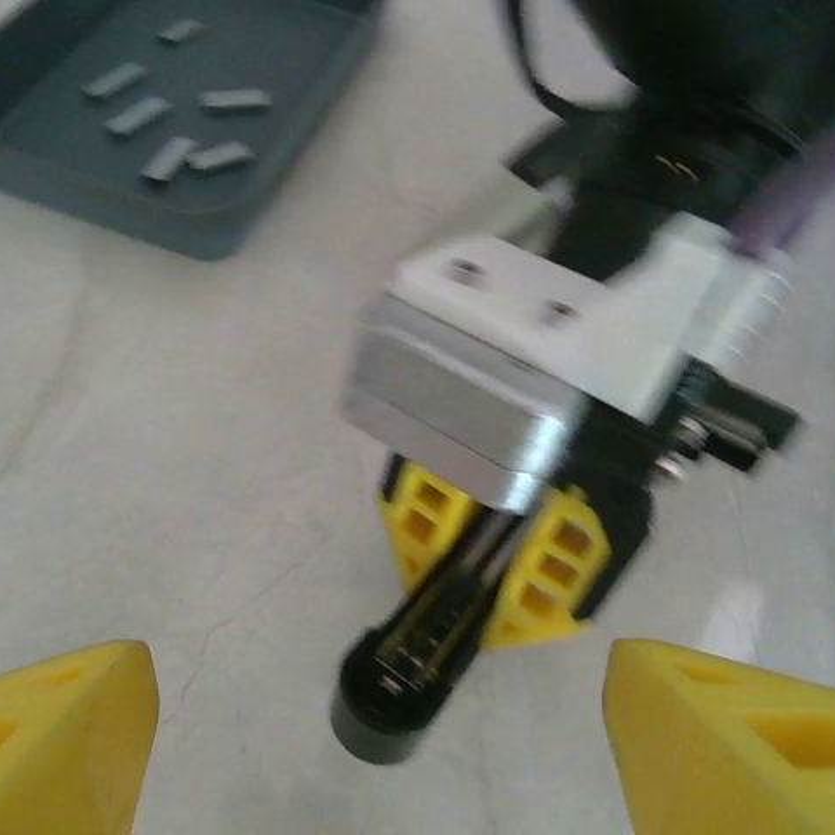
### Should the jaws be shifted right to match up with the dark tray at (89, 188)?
Nope.

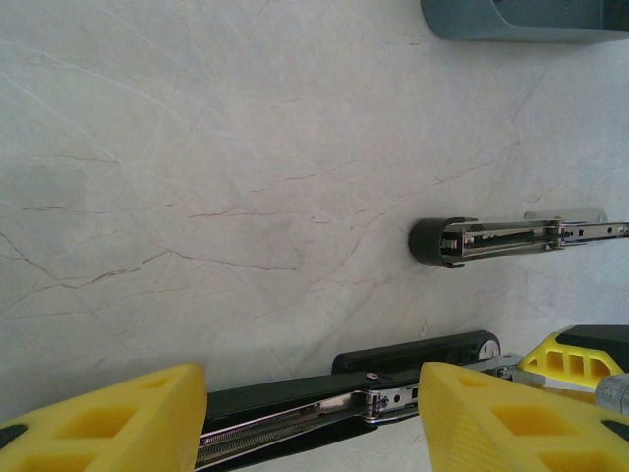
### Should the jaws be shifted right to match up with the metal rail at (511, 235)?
Yep.

